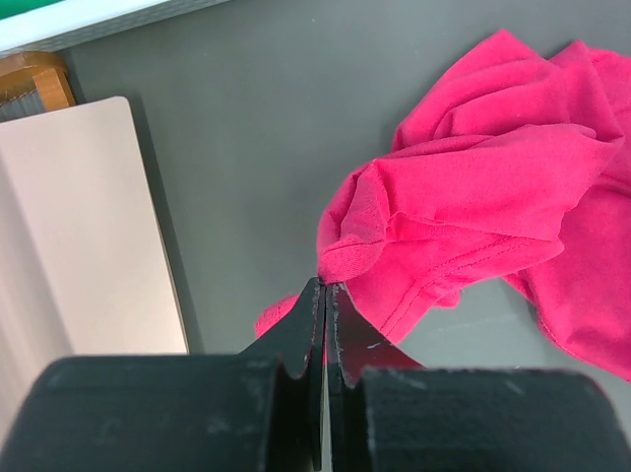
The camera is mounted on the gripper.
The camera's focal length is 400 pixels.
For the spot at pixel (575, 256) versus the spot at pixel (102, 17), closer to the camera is the spot at pixel (102, 17).
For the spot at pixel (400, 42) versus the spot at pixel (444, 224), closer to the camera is the spot at pixel (444, 224).
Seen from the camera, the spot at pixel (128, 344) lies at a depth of 30.4 cm.
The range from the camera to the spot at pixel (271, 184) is 30.1 cm.
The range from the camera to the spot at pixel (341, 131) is 28.7 cm.
